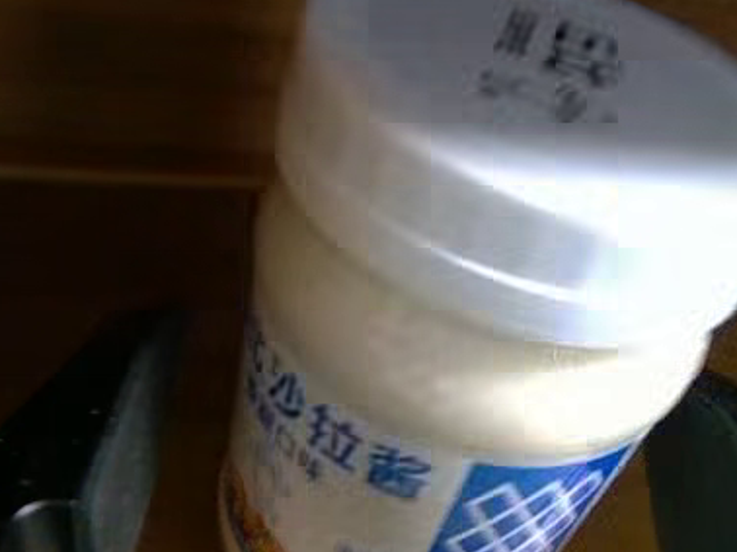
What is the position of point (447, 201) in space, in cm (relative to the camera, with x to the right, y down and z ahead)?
(0.7, -0.6, 6.5)

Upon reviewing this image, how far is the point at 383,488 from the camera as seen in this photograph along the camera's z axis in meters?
0.090

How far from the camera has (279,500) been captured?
0.103 meters

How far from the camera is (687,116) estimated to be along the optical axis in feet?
0.247

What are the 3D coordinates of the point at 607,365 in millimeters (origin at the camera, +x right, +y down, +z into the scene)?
(24, 9, 77)

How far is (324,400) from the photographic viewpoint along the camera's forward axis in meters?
0.087

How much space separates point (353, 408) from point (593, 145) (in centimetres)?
3.7

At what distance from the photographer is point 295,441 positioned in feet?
0.310

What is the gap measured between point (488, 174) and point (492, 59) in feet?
0.063

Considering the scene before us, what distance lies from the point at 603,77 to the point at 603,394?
3.3cm

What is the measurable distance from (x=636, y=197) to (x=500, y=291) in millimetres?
14

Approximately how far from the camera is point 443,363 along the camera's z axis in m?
0.076

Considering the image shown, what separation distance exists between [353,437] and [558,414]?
23 millimetres

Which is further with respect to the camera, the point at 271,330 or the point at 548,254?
the point at 271,330

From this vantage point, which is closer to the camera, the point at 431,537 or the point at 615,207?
the point at 615,207

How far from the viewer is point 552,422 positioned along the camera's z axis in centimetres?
7.9

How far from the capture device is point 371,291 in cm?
7.6

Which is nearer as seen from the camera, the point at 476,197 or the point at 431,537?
the point at 476,197

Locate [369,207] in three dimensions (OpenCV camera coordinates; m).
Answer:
(0.000, -0.006, 0.069)

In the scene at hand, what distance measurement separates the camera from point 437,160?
2.52 inches
